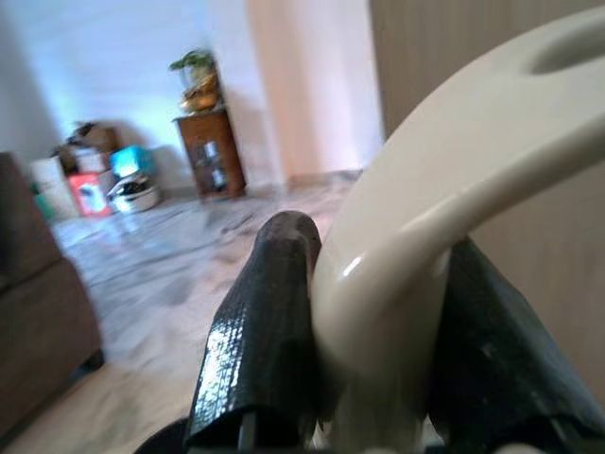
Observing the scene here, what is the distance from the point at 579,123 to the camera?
0.059m

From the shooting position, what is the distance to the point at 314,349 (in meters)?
0.065

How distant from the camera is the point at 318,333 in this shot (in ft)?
0.211

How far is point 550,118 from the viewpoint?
6.3 centimetres

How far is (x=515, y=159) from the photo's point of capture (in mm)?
64

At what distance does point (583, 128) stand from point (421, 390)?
5.0cm

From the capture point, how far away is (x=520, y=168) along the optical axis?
63 mm

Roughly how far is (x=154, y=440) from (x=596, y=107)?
2.597ft

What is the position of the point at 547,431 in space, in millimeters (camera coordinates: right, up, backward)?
(45, -38, -70)

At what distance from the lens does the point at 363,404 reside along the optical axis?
6.5cm

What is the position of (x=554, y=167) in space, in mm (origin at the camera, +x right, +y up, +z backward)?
(41, 9, -61)

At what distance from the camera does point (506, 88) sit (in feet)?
0.245

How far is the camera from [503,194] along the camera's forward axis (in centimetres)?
6.5

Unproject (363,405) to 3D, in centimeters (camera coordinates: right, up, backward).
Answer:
(1.1, -3.1, -6.5)
